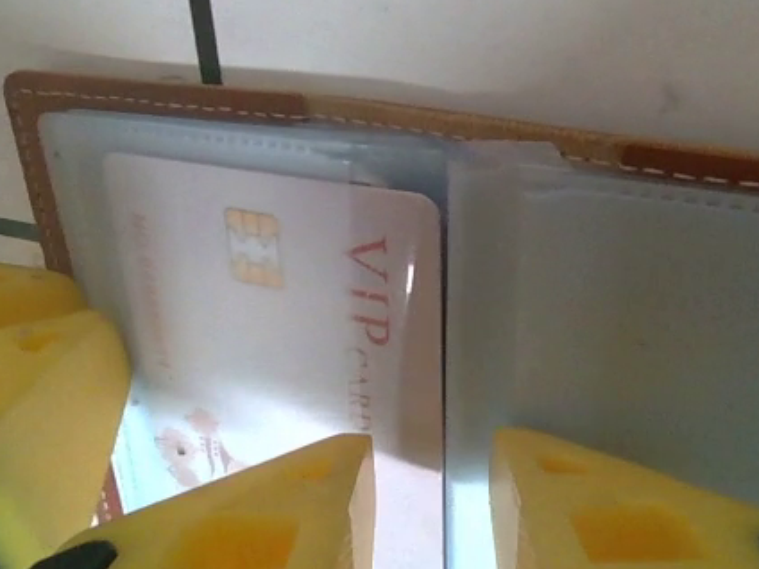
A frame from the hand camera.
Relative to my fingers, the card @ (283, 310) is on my left.
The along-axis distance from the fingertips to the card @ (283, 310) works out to 2 centimetres.
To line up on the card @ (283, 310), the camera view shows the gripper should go up.
